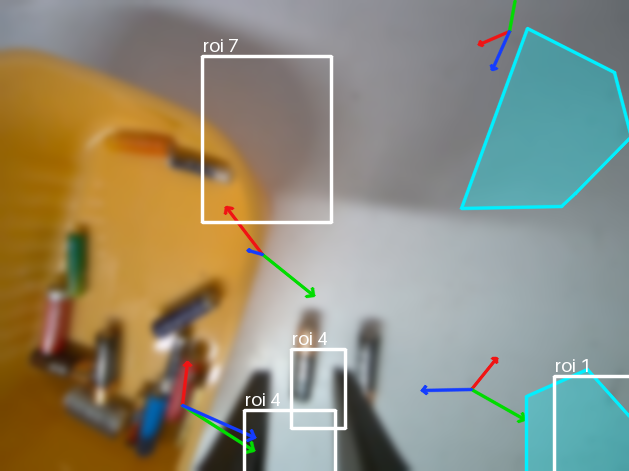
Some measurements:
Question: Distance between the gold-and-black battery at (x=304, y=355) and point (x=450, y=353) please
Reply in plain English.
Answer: Measured in 3D, the distance from the gold-and-black battery at (x=304, y=355) to point (x=450, y=353) is 9.5 centimetres.

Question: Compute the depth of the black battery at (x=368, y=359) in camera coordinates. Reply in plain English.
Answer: The black battery at (x=368, y=359) is at a depth of 17.0 centimetres.

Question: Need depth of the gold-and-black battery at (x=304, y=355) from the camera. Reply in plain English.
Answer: The gold-and-black battery at (x=304, y=355) appears at a camera distance of 17.1 centimetres.

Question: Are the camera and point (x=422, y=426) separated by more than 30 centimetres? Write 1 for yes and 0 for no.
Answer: 0

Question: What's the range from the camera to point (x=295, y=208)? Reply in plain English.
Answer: The depth at point (x=295, y=208) is 17.3 centimetres.

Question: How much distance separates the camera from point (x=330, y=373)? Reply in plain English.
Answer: Point (x=330, y=373) is at a depth of 18.5 centimetres.

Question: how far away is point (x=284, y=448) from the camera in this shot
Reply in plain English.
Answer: From the lens, point (x=284, y=448) is about 19.4 centimetres away.

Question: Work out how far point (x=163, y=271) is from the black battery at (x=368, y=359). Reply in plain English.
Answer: The real-world distance between point (x=163, y=271) and the black battery at (x=368, y=359) is approximately 14.9 centimetres.

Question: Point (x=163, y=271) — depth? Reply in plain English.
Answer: Relative to the camera, point (x=163, y=271) sits at a depth of 18.0 centimetres.

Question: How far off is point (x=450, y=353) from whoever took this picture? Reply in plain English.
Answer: The z-distance from the camera to point (x=450, y=353) is 18.0 centimetres.

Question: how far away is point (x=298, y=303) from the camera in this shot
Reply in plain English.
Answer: Judging by eye, point (x=298, y=303) is 18.1 centimetres from the camera.

